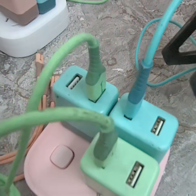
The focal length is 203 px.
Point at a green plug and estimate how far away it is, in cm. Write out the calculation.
Pixel: (118, 180)
Edge pixels: (86, 151), (151, 192)
Size in the image = sqrt((151 - 86)^2 + (192 - 151)^2) = 77 px
True size: about 4.0 cm
Distance = focal length * true size / size in the image = 203 * 4.0 / 77 = 10.5 cm
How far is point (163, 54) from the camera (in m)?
0.190
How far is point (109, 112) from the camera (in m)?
0.130
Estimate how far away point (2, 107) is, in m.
0.206
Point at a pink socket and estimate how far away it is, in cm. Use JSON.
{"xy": [61, 186], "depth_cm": 14.5}
